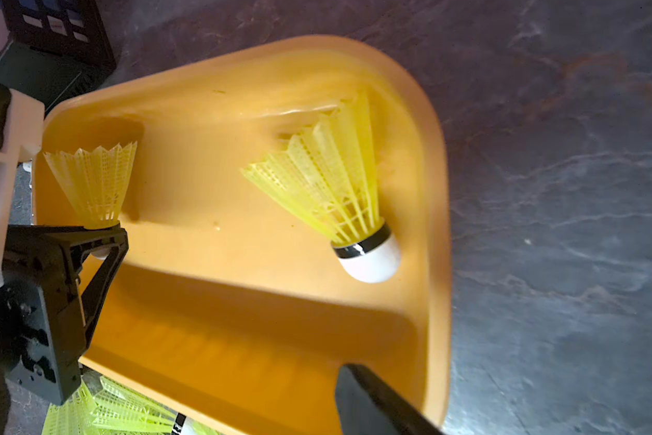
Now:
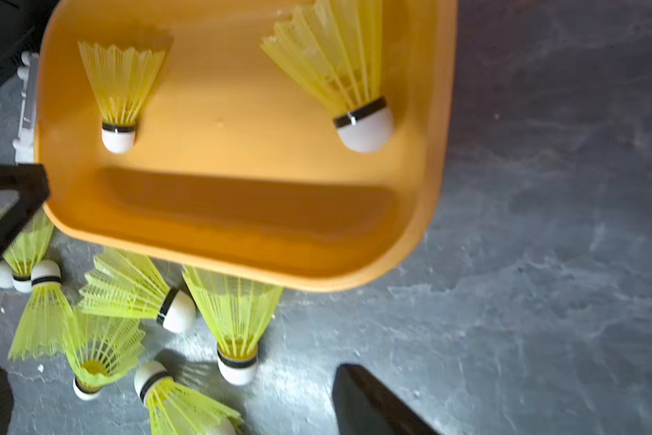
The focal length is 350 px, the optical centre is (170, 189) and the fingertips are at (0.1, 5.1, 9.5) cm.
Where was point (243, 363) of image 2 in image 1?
out of view
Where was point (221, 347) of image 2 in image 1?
out of view
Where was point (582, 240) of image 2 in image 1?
out of view
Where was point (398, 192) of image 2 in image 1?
[415, 322]
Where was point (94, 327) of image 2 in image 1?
[112, 433]
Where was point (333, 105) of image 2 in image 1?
[329, 236]
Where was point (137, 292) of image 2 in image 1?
[149, 409]
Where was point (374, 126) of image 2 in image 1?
[378, 257]
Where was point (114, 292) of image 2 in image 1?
[125, 411]
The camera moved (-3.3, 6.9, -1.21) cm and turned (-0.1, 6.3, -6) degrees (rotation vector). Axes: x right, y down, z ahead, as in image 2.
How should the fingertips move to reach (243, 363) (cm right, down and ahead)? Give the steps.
Same point in image 1: out of view, so can't triangulate
Depth by eye ≈ 21.8 cm
Right of the camera ≈ 4.5 cm
Down from the camera ≈ 10.1 cm
Offset = (right, down, depth) − fingertips = (4.5, 10.1, 21.8) − (0.1, 5.1, 9.5) = (4.4, 5.0, 12.3) cm
Between the fingers? no
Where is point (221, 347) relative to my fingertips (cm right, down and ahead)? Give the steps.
Same point in image 1: out of view, so can't triangulate
Depth by eye ≈ 22.6 cm
Right of the camera ≈ 3.3 cm
Down from the camera ≈ 9.6 cm
Offset = (right, down, depth) − fingertips = (3.3, 9.6, 22.6) − (0.1, 5.1, 9.5) = (3.2, 4.5, 13.1) cm
Between the fingers? no
